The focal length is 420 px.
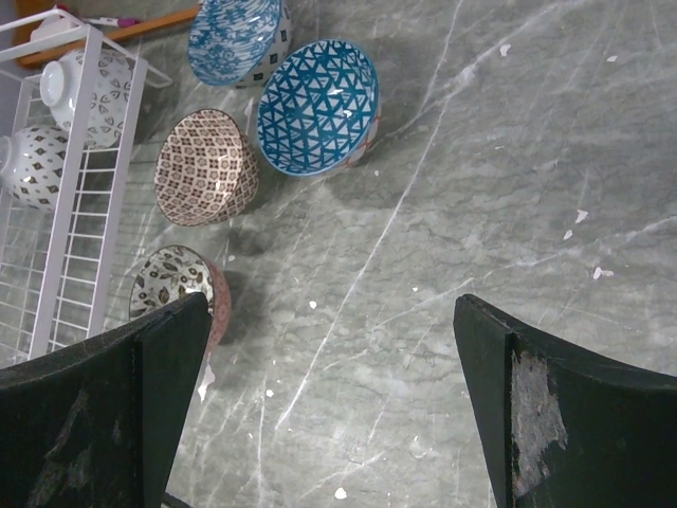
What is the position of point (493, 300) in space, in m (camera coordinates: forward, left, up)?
(0.307, -0.109, -0.036)

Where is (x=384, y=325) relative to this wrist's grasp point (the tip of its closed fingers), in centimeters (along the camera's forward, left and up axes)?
(19.5, -3.5, -4.5)

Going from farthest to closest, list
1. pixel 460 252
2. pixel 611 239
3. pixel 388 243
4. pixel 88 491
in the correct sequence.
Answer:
pixel 388 243 → pixel 460 252 → pixel 611 239 → pixel 88 491

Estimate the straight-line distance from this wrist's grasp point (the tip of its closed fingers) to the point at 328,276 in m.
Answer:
0.227

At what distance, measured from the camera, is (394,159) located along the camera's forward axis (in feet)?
1.184

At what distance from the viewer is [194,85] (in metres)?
0.498

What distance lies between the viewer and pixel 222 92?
473mm

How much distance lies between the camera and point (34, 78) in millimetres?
584

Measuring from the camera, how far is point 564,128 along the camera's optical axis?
0.986 ft

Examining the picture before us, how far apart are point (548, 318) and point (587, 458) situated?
239mm

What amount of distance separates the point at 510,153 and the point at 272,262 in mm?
234

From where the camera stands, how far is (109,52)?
46.1 cm

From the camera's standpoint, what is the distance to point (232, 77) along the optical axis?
0.428m

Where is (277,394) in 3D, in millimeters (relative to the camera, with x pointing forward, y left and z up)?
(384, 64, -133)

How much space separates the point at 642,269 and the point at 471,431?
0.527ft

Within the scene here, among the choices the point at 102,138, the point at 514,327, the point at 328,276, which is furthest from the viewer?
the point at 102,138

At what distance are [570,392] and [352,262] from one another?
0.292m

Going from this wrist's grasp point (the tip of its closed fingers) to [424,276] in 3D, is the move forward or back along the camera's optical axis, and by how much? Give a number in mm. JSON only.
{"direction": "forward", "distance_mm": 185}

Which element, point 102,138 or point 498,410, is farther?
point 102,138

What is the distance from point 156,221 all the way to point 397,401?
1.154 feet

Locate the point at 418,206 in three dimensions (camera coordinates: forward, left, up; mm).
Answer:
(345, -60, 36)

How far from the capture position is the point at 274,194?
0.418 meters

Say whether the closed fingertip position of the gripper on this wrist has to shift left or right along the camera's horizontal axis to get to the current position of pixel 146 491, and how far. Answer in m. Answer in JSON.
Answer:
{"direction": "left", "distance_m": 0.046}

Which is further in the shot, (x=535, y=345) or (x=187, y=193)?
(x=187, y=193)

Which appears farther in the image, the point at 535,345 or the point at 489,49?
the point at 489,49

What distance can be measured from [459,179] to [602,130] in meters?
0.103

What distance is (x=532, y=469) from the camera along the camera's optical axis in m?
0.091
